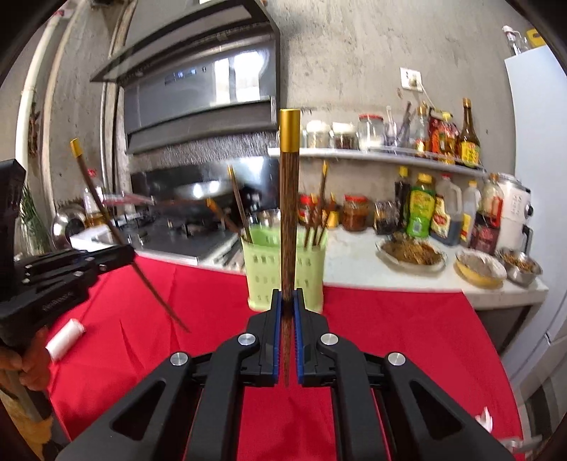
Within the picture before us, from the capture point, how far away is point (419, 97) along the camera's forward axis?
0.579 m

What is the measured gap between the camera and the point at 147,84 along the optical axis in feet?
2.379

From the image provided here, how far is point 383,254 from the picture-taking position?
0.559m

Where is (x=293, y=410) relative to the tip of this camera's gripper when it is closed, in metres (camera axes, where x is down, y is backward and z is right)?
(0.172, -0.083, 0.009)

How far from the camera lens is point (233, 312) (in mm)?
390

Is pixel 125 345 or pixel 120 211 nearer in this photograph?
pixel 125 345

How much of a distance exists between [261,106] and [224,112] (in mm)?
165

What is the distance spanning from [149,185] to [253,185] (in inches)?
25.59

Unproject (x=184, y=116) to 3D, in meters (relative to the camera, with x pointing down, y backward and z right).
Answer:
(-0.569, -0.792, -0.458)

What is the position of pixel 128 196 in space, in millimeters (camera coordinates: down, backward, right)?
(-140, -531, -481)

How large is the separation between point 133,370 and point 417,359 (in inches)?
17.52

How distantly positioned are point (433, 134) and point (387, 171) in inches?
9.57

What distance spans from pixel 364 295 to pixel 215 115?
859 mm

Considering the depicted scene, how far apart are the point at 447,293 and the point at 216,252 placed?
2.084ft

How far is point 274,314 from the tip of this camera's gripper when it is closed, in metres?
0.031

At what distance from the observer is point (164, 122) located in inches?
32.11

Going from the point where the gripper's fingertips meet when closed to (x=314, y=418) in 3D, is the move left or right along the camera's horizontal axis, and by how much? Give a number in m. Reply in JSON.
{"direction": "right", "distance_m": 0.033}

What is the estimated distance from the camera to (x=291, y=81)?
0.681 metres

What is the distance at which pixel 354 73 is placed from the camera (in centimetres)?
61.3

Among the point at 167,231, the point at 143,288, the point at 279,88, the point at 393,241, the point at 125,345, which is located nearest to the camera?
the point at 125,345

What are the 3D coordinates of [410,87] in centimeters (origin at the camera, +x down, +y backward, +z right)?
(-58.5, -56.9, 47.3)

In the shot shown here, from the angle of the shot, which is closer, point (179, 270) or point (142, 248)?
point (179, 270)

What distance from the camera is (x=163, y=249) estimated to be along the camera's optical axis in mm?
626

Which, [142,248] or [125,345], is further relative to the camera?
[142,248]

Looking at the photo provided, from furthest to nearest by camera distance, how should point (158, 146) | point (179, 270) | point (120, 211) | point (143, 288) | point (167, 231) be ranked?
point (120, 211), point (158, 146), point (167, 231), point (179, 270), point (143, 288)

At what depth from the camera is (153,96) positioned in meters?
0.753

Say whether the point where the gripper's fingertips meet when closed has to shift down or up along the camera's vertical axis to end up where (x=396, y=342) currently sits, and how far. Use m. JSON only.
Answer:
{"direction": "down", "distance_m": 0.130}
